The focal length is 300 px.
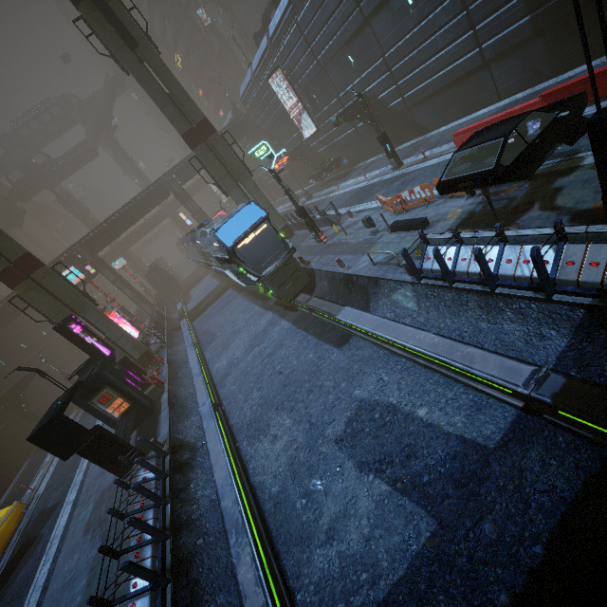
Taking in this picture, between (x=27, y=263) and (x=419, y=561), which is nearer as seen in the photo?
(x=419, y=561)

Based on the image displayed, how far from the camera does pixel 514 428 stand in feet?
19.7

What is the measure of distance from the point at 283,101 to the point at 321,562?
37495mm

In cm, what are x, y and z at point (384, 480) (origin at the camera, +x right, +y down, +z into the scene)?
(182, 397, 682)

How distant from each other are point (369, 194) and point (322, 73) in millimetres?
13792

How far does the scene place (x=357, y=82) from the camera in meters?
23.7

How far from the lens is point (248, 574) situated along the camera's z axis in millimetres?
6371

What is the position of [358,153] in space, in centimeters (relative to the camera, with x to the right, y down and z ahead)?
(541, -1467, 2961)

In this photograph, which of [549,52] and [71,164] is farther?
[71,164]

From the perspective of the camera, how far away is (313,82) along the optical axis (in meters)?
27.3

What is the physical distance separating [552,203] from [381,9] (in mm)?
18726

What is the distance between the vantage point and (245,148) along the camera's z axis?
47469 millimetres

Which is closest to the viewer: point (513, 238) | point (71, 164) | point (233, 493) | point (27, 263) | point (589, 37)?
point (513, 238)

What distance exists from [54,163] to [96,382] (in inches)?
2662

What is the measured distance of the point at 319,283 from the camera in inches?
634

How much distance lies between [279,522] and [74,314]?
64.4 feet

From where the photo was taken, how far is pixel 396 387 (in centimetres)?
851

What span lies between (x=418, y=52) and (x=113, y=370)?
25533 millimetres

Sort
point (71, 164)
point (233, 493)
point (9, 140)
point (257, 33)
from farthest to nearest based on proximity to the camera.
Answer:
point (9, 140), point (71, 164), point (257, 33), point (233, 493)

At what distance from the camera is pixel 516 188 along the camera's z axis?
10.1 m

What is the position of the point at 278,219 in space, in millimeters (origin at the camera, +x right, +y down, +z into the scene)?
(-1982, -6620, 23938)

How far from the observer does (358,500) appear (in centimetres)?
686

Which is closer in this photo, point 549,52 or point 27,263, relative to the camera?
point 549,52
